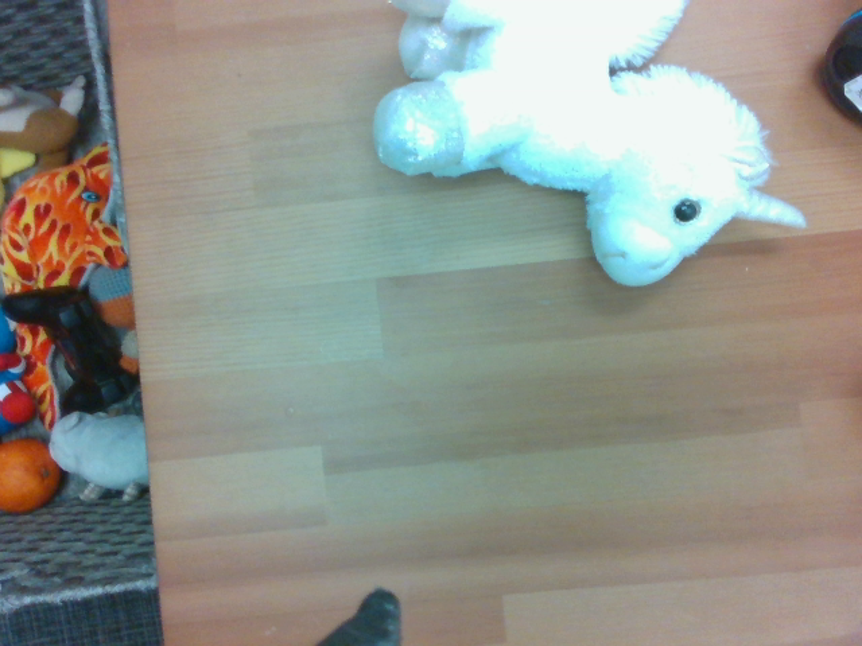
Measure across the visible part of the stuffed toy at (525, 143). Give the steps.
Physical span ~ 18.9 cm
Edge pixels: (375, 143), (764, 143)
Span in pixels = 764 - 375 = 389 px
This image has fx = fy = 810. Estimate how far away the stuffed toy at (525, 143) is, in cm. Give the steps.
Depth = focal length * physical span / span in pixels = 810 * 18.9 / 389 = 39.4 cm
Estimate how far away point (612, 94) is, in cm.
40.2
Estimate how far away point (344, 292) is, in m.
0.45
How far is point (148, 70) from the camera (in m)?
0.46
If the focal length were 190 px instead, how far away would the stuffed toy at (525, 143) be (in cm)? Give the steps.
Depth = focal length * physical span / span in pixels = 190 * 18.9 / 389 = 9.2 cm
